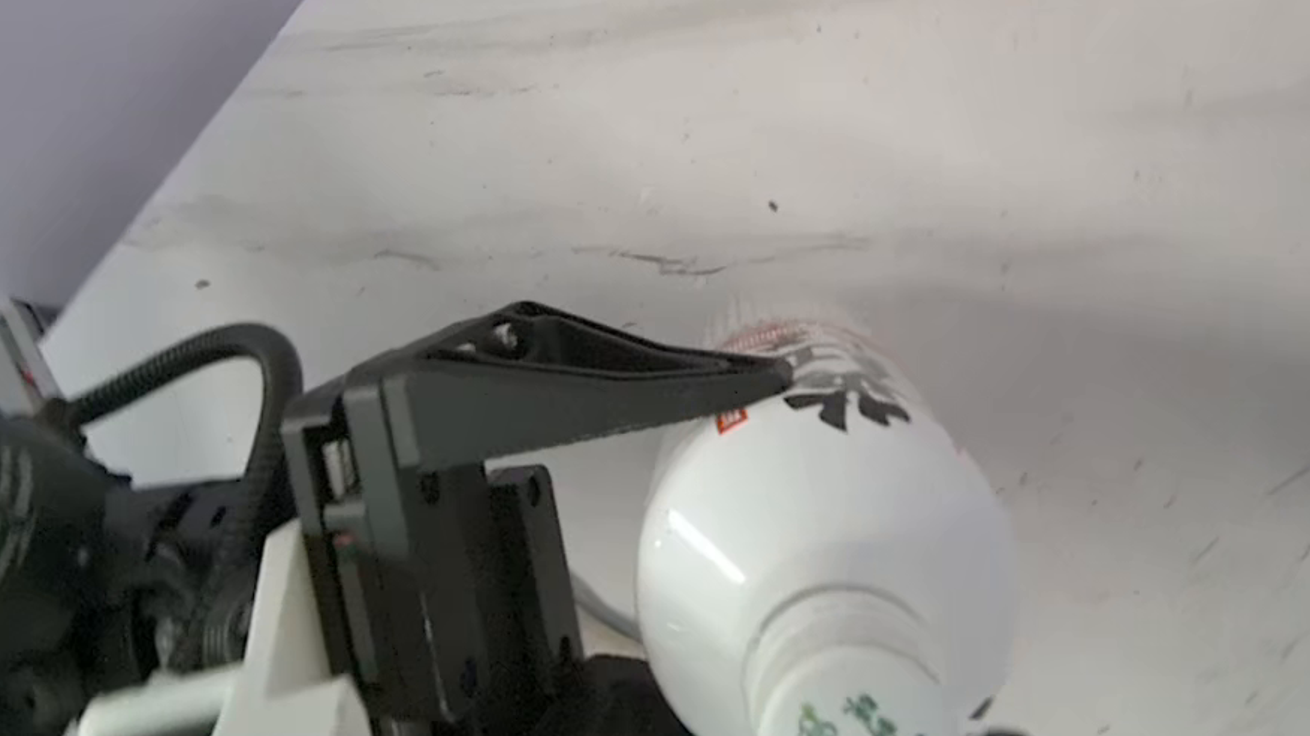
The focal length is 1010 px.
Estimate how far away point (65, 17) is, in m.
0.638
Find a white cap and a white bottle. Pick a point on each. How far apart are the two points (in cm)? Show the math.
White cap: pixel (859, 732), depth ≈ 14.4 cm
White bottle: pixel (829, 531), depth ≈ 17.7 cm
Difference in the image plane ≈ 1.8 cm
Depth difference = 17.7 − 14.4 = 3.3 cm
Distance = √(difference in the image plane² + depth difference²) = √(1.8² + 3.3²) = 3.8 cm
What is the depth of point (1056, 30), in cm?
40.1
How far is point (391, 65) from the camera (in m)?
0.600
